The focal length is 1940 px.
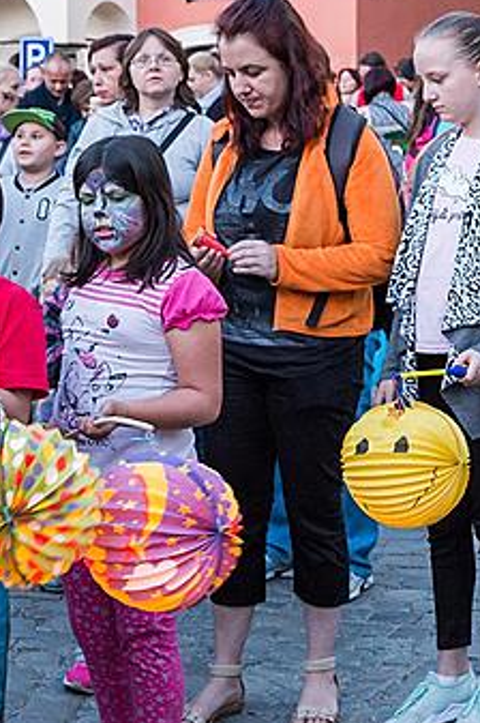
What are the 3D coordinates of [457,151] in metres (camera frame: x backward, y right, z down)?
(-5.20, 0.58, -0.56)

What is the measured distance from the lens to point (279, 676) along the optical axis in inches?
229

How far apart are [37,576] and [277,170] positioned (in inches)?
67.6

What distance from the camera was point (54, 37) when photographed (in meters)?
25.0

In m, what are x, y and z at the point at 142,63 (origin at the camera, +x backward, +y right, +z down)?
(-6.68, -0.34, -1.03)

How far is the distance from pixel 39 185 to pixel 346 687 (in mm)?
2292

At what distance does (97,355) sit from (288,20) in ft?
3.71

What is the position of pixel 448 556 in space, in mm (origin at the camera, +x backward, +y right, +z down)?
(-5301, 568, 530)

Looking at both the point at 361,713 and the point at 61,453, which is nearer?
the point at 61,453

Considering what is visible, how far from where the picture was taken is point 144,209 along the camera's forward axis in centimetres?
449

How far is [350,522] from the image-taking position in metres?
6.87

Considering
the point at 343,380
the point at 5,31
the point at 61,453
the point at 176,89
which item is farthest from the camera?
the point at 5,31

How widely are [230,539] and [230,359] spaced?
1.04m

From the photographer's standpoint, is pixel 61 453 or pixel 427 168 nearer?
pixel 61 453

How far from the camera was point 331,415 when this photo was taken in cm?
524

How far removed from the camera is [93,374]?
14.9ft

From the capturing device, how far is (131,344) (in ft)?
14.8

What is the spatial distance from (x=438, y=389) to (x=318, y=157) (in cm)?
70

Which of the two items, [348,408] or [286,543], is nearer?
[348,408]

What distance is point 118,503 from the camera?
4100 millimetres

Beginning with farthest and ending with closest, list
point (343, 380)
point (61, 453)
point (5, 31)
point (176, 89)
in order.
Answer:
point (5, 31) → point (176, 89) → point (343, 380) → point (61, 453)

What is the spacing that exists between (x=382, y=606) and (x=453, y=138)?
204 cm

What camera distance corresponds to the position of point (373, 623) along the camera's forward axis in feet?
21.2
